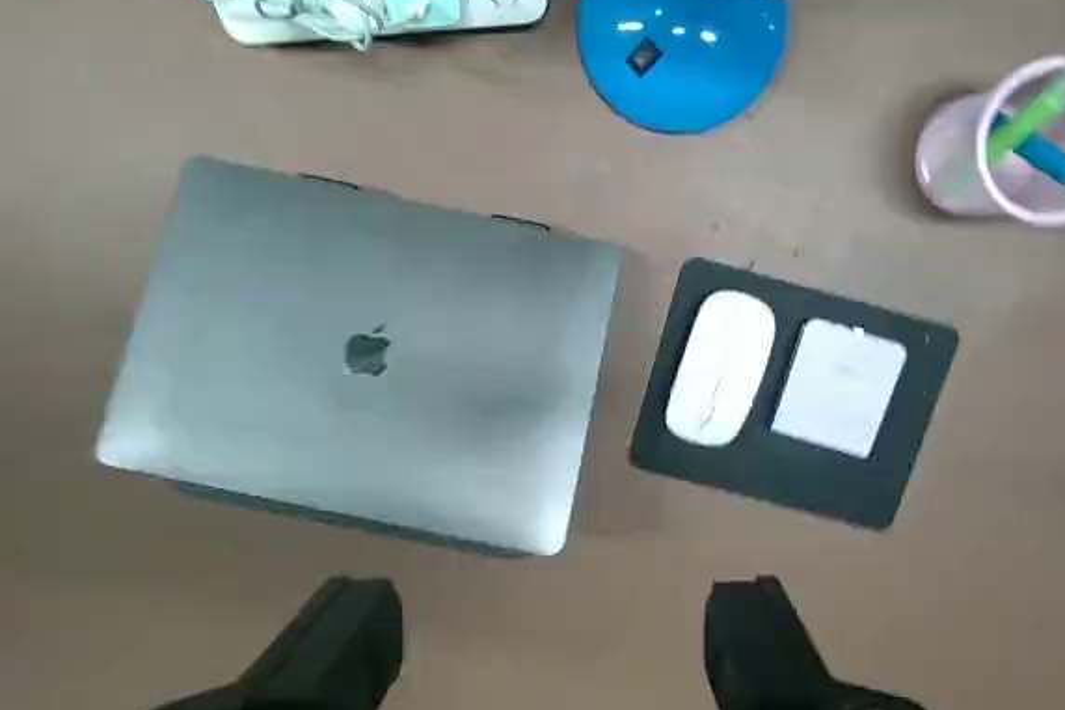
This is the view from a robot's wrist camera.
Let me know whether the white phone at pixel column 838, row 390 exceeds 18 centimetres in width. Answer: No
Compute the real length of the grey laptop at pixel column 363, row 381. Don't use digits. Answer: Thirty centimetres
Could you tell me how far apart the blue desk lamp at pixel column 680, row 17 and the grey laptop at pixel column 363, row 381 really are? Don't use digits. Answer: Thirty-one centimetres
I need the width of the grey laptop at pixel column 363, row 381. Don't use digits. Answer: Twenty-one centimetres
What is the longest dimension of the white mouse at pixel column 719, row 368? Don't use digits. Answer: Eleven centimetres
